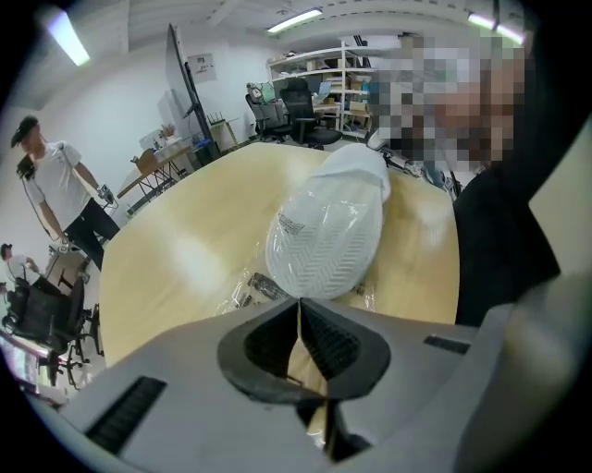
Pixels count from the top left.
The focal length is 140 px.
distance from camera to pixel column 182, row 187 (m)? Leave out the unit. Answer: 0.302
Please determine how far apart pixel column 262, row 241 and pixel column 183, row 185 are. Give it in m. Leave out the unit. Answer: 0.336
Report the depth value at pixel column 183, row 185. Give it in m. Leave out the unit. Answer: 0.312
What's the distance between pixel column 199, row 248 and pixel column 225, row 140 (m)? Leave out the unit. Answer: 3.233
